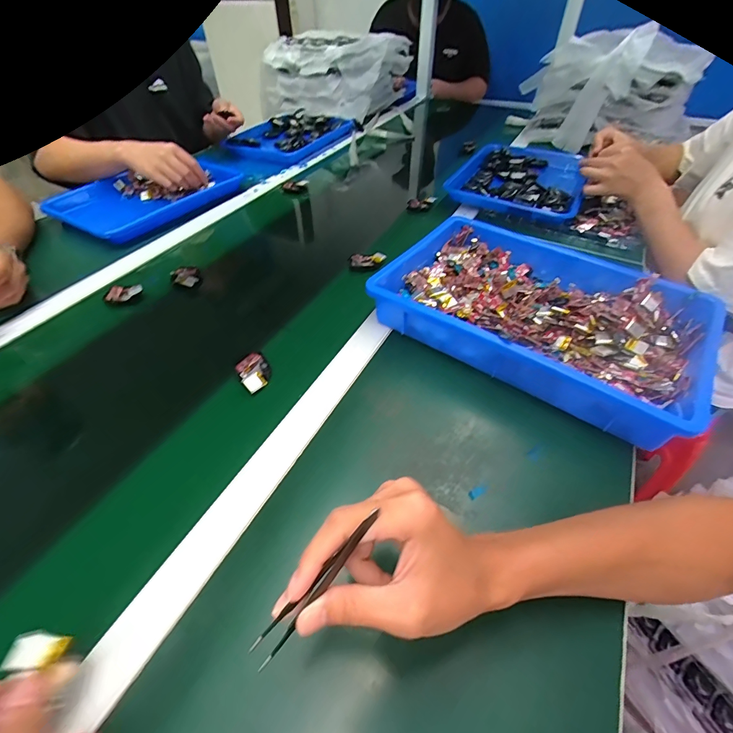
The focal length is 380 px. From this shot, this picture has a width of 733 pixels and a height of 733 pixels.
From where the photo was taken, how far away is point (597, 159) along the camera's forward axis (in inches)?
27.20

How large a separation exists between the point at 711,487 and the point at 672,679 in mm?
335

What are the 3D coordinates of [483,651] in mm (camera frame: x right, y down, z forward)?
(87, 214, 288)

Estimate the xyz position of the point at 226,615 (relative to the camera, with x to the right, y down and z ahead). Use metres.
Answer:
(-0.106, 0.189, 0.292)

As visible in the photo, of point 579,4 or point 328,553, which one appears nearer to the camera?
point 328,553

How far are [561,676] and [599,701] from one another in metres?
0.024

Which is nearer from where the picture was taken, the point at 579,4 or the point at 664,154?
the point at 664,154

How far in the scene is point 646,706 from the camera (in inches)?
23.40

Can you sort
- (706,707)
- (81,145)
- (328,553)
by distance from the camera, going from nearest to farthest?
(328,553), (706,707), (81,145)

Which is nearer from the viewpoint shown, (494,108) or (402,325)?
(402,325)

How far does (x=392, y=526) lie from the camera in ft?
0.736

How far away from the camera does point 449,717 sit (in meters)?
0.264

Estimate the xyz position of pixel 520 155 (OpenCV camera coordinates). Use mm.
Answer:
(354, -485, 883)

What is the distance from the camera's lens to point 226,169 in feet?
2.785

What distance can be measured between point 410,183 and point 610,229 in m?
1.156

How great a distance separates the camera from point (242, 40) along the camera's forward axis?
1792mm

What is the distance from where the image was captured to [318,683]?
0.267 m

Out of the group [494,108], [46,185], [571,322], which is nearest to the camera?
[571,322]

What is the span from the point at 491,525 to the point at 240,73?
2.329 meters

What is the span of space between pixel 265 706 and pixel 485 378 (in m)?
0.359

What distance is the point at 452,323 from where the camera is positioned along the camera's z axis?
430 mm

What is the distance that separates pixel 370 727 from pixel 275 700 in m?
0.066

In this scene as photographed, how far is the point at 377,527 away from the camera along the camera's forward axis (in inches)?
8.85
